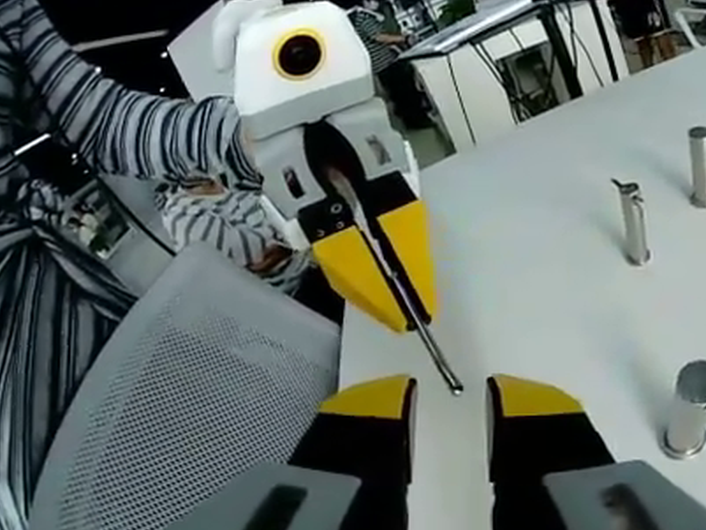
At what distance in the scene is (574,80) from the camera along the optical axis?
66.0cm

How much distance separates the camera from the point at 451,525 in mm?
161

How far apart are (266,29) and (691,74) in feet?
1.95

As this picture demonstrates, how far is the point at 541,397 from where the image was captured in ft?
0.28

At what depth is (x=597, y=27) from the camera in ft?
4.01

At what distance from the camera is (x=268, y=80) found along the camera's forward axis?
16.8cm

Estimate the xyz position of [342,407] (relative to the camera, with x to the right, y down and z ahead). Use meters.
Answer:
(-0.004, 0.040, 0.099)

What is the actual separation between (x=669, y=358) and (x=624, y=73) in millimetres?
2156

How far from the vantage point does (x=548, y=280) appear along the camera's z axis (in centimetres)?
25.3

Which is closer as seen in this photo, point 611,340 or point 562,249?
point 611,340

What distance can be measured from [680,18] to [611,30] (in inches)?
17.49

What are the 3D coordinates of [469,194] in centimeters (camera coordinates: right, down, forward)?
(13.7, -8.3, 42.0)

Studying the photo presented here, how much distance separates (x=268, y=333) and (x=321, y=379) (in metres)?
0.06

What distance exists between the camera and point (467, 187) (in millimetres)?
437

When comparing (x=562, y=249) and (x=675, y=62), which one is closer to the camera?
(x=562, y=249)

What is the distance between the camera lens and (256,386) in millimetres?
276
